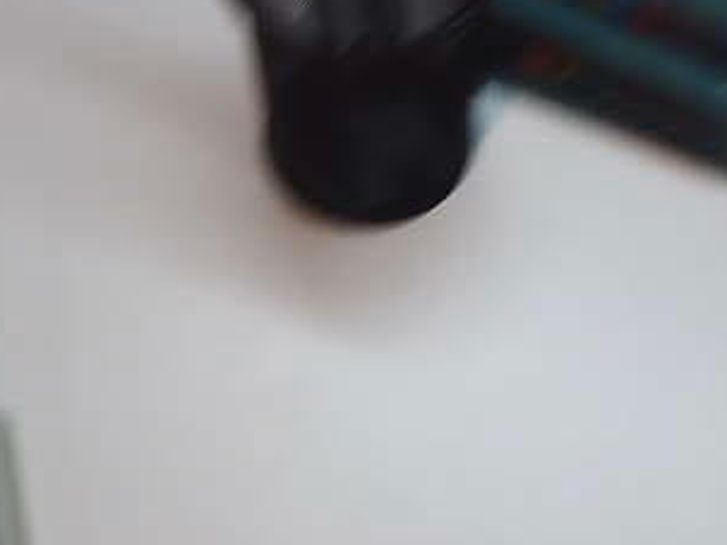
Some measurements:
Quick sanity check: the surface at <545, 154> more than 200 mm out from the camera? Reply YES or NO. YES
How far does the surface at <212, 526> sit from the surface at <13, 159> (millimeters)? Use a full sentence. Measured in 3D, the distance from the surface at <13, 159> to the surface at <212, 526> is 170 mm.
What's the camera's distance to the surface at <601, 416> (millimeters)? Use a full sentence. The surface at <601, 416> has a depth from the camera of 379 mm.
Who's farther from the camera here, the surface at <212, 526> or the surface at <13, 159>? Use a full sentence. Of the pair the surface at <212, 526> and the surface at <13, 159>, the one farther out is the surface at <13, 159>.
Identify whichever of the surface at <447, 490> and the surface at <502, 75> lies farther from the camera. Use a full sentence. Of the surface at <447, 490> and the surface at <502, 75>, the more distant from the viewpoint is the surface at <502, 75>.
i need the depth for the surface at <92, 291>
I need it in millimeters. Use a full sentence. The z-distance from the camera to the surface at <92, 291> is 412 mm.
what's the real distance the surface at <502, 75> to the surface at <601, 416>
I need it in millimeters. Use a full sentence. From the surface at <502, 75> to the surface at <601, 416> it is 149 mm.
